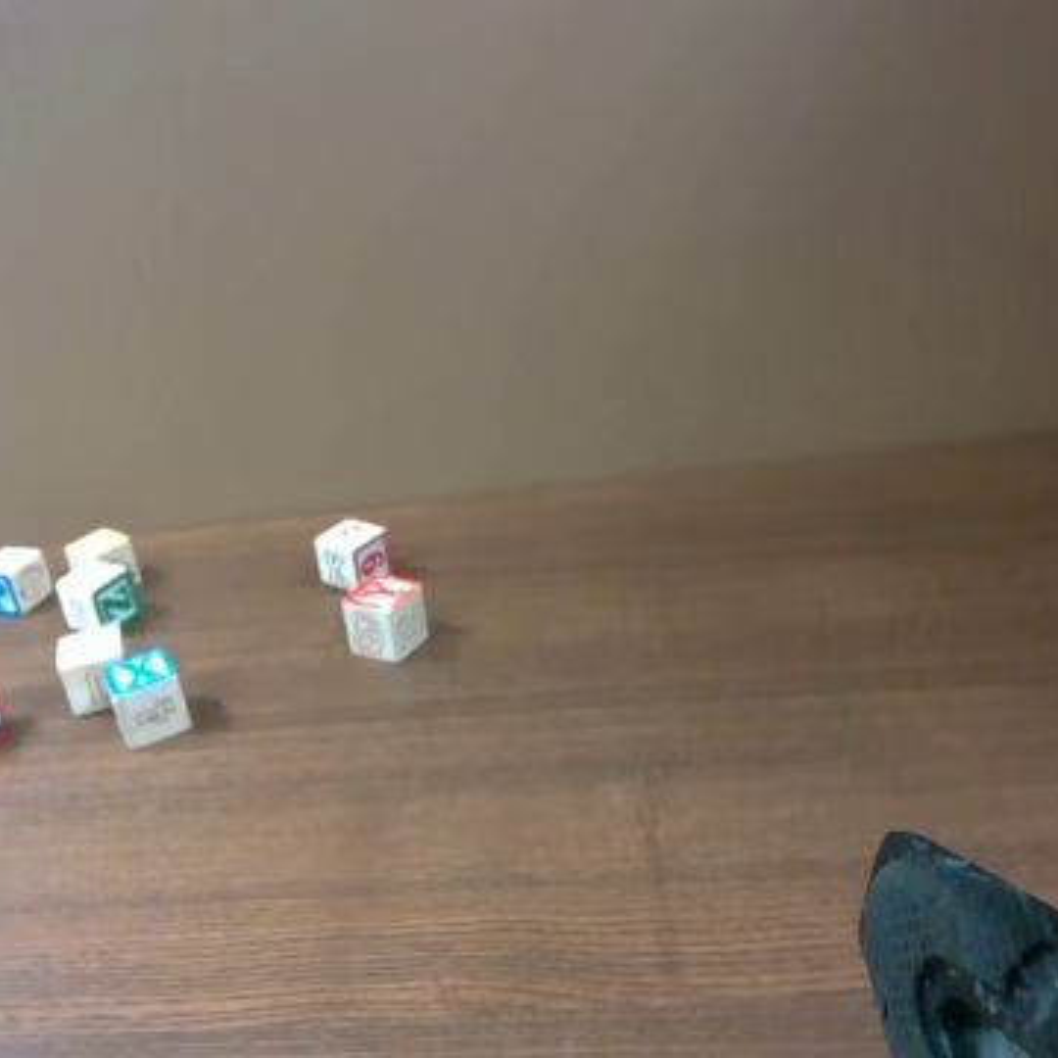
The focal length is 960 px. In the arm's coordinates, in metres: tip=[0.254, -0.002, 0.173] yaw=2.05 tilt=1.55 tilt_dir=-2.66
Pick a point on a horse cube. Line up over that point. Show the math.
Horse cube: pixel (142, 677)
Where the gripper would land: below the image
Offset right in the image ≈ -0.138 m
Offset up in the image ≈ 0.285 m
Image right, in the arm's axes = (cos(yaw), sin(yaw)) = (cos(2.05), sin(2.05)) = (-0.461, 0.887)
Image up, in the arm's axes = (-sin(yaw), cos(yaw)) = (-0.887, -0.461)
Move = offset right × image right + offset up × image up = -0.138 × (-0.461, 0.887) + 0.285 × (-0.887, -0.461) = (-0.189, -0.254) m
Goal = tip + move = (0.254, -0.002) + (-0.189, -0.254) = (0.065, -0.256) m
Distance to move = √((-0.189)² + (-0.254)²) = 0.317 m
Already lined up (within 0.02 m)? 0.317 ≥ 0.02, so no
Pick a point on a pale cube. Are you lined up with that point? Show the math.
Pale cube: pixel (92, 648)
Where the gripper would land: below the image
Offset right in the image ≈ -0.173 m
Offset up in the image ≈ 0.320 m
Image right, in the arm's axes = (cos(yaw), sin(yaw)) = (cos(2.05), sin(2.05)) = (-0.461, 0.887)
Image up, in the arm's axes = (-sin(yaw), cos(yaw)) = (-0.887, -0.461)
Move = offset right × image right + offset up × image up = -0.173 × (-0.461, 0.887) + 0.320 × (-0.887, -0.461) = (-0.204, -0.301) m
Goal = tip + move = (0.254, -0.002) + (-0.204, -0.301) = (0.050, -0.303) m
Distance to move = √((-0.204)² + (-0.301)²) = 0.364 m
Lined up (within 0.02 m)? 0.364 ≥ 0.02, so no
